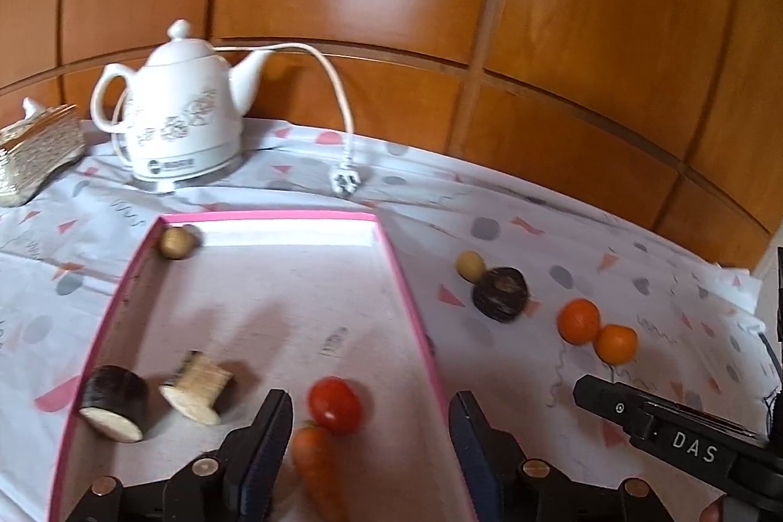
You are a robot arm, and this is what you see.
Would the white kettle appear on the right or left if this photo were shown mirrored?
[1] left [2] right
[2] right
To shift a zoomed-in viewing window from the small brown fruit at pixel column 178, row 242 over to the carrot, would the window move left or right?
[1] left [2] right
[2] right
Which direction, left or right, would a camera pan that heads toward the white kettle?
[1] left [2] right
[1] left
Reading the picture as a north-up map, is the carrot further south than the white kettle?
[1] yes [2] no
[1] yes
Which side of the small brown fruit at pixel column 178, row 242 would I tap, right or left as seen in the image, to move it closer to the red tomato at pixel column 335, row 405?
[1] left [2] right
[1] left
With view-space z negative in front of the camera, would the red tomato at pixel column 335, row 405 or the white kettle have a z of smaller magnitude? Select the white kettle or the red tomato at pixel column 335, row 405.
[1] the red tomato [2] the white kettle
[1] the red tomato
